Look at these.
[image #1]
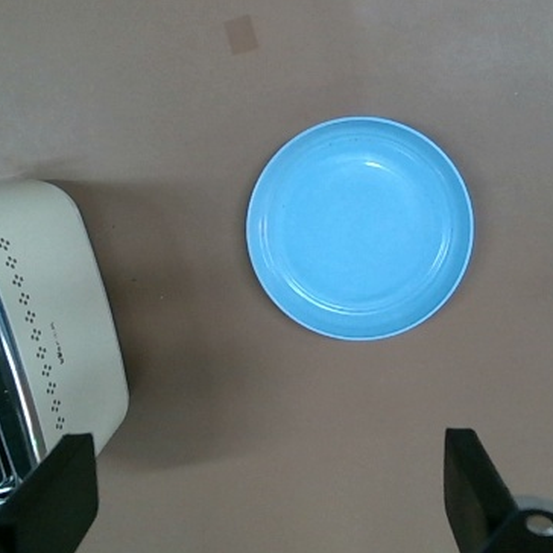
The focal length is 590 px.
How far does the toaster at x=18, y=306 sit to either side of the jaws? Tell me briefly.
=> 18.6 cm to the left or so.
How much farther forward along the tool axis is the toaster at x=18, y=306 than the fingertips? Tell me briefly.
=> About 22.7 cm along the axis.
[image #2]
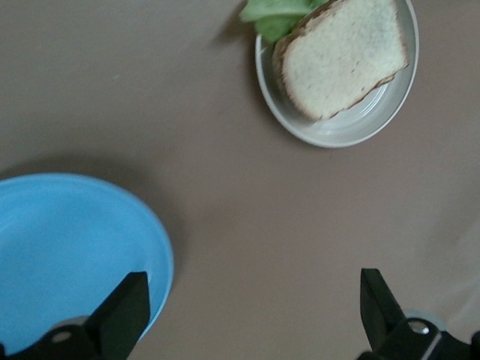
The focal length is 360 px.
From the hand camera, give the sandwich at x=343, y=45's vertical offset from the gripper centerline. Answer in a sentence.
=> It's 13.9 cm up.
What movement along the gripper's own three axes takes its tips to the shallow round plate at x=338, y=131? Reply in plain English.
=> 7.6 cm to the right, 5.3 cm up and 24.5 cm forward, relative to the hand.
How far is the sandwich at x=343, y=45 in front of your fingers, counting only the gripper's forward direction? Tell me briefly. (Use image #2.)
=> 19.2 cm.
